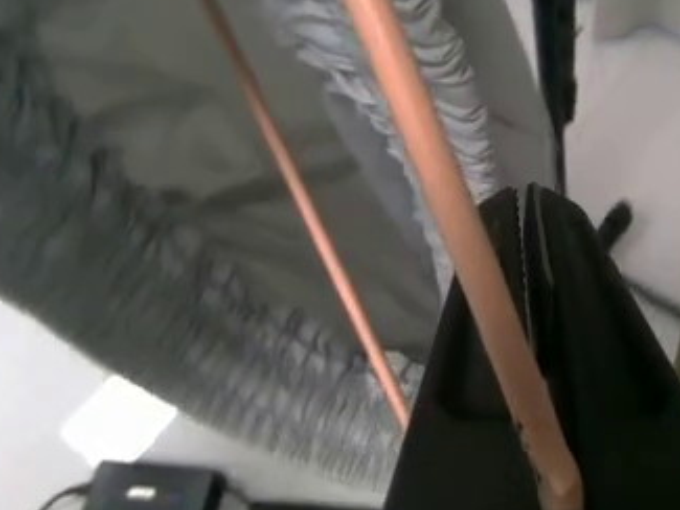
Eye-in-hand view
Q1. nearer the camera? the spot at pixel <664, 132> or the spot at pixel <678, 306>
A1. The spot at pixel <678, 306>

Q2. I want to know how far the spot at pixel <346, 500> is from the camera. (in mm) A rough figure will do.
A2. 1090 millimetres

Q3. Camera distance of the spot at pixel <340, 506> in mm? A rough figure will do.
A3. 1088 millimetres

Q4. What depth would a depth sensor at the camera report for the spot at pixel <111, 508> in mm? A rough figure will do.
A4. 1154 millimetres

Q5. Can you tell if the spot at pixel <639, 187> is more than 2200 millimetres away from the camera?
A5. No

Q6. Can you estimate how far the spot at pixel <678, 306> is from the spot at pixel <639, 187> in mm? A rough figure will do.
A6. 251 millimetres

Q7. What's the distance from my viewpoint to the spot at pixel <605, 193> in mm? A rough figure will do.
A7. 1200 millimetres

